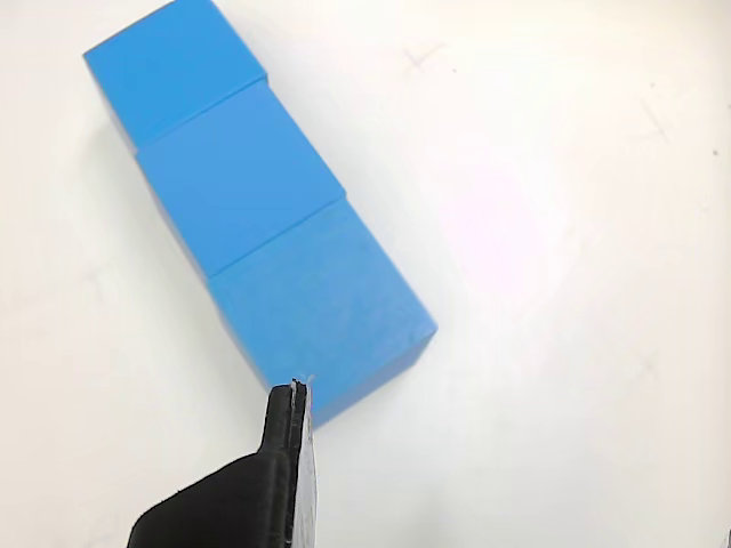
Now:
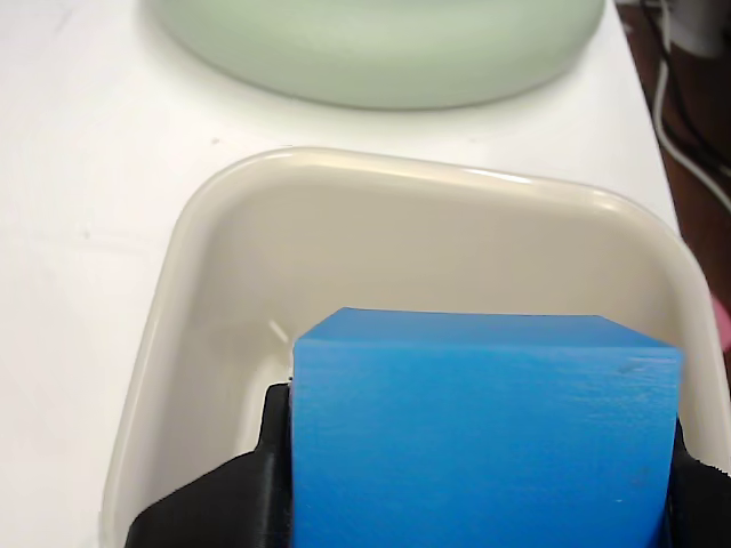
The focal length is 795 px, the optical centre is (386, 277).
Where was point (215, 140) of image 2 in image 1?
out of view
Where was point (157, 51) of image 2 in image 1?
out of view
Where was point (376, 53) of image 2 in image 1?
out of view
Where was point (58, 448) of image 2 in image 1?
out of view
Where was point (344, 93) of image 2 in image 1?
out of view
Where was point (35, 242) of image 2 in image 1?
out of view
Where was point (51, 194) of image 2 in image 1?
out of view
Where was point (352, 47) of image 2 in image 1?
out of view
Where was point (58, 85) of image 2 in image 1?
out of view
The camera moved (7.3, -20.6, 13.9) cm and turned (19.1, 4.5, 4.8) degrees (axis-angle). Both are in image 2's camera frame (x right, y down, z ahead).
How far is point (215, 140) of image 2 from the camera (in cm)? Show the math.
In image 1: out of view, so can't triangulate
Depth by eye ≈ 29.9 cm
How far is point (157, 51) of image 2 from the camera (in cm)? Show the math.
In image 1: out of view, so can't triangulate
Depth by eye ≈ 32.8 cm
